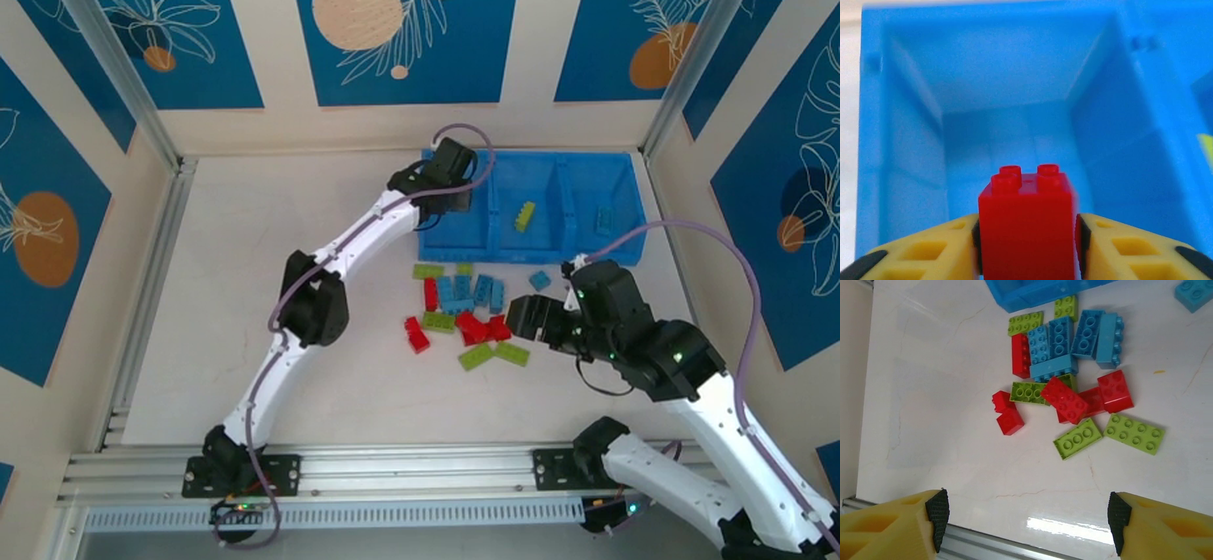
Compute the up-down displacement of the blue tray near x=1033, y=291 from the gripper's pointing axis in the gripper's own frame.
9.0 cm up
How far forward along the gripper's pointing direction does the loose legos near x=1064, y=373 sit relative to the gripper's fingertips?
~25.2 cm
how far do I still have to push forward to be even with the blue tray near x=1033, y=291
~30.2 cm
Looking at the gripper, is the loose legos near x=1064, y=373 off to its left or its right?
Right
